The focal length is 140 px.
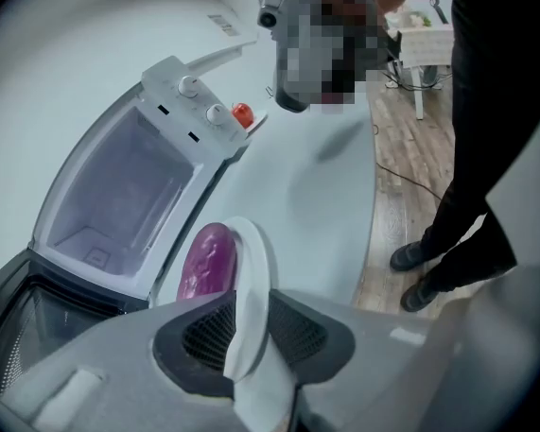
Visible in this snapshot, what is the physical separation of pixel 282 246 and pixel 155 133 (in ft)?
1.055

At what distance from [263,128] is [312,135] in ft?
0.615

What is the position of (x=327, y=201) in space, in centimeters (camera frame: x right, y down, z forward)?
(5.4, -1.3, 13.1)

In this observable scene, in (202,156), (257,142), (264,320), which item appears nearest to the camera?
(264,320)

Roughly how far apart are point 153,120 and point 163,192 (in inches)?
11.61

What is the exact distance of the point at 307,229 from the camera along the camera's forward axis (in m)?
0.129

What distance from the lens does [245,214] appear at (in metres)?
0.193

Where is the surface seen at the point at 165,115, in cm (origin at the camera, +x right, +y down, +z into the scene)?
(-19.1, -19.2, 19.5)

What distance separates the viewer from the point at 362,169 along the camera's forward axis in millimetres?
125

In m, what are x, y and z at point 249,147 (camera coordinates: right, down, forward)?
(-0.046, -0.158, 0.312)

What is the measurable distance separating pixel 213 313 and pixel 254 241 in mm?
85

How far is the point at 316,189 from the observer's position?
147mm

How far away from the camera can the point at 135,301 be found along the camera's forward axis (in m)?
0.163

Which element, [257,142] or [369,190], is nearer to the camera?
[369,190]

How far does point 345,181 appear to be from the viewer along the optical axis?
0.131 metres

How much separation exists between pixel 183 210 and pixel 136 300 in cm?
19.3

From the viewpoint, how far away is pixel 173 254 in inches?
9.83

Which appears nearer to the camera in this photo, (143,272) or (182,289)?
(182,289)

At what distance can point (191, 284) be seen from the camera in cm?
11.7

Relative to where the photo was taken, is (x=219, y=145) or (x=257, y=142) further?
(x=257, y=142)

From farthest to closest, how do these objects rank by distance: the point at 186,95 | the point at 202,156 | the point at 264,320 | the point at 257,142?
the point at 257,142, the point at 202,156, the point at 186,95, the point at 264,320

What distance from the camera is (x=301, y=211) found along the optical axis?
14.4 centimetres

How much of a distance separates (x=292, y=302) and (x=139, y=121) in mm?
376
